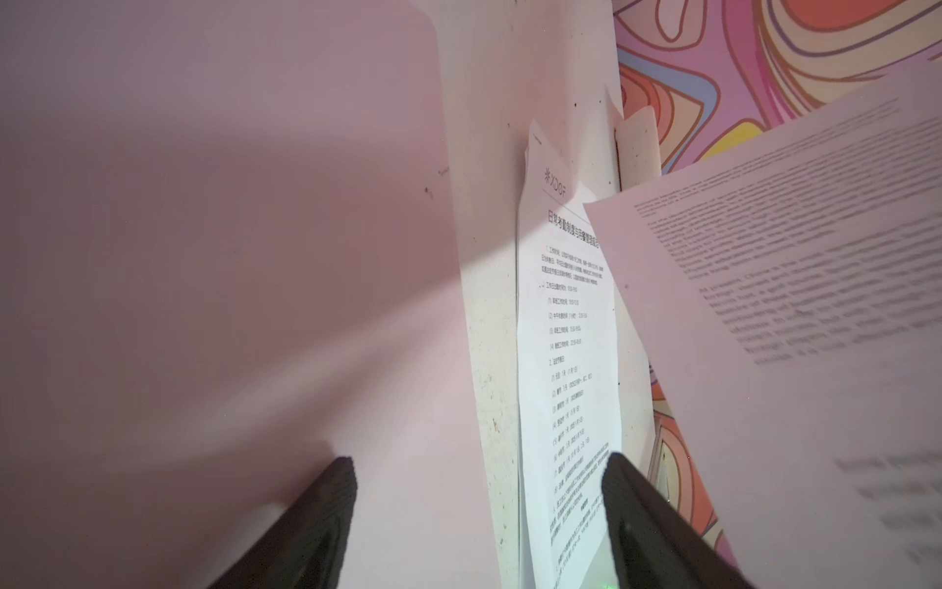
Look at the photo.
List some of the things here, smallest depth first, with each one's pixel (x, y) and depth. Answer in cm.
- white printed paper: [570, 414]; 24.6 cm
- colorful swirl patterned rug: [716, 75]; 44.9 cm

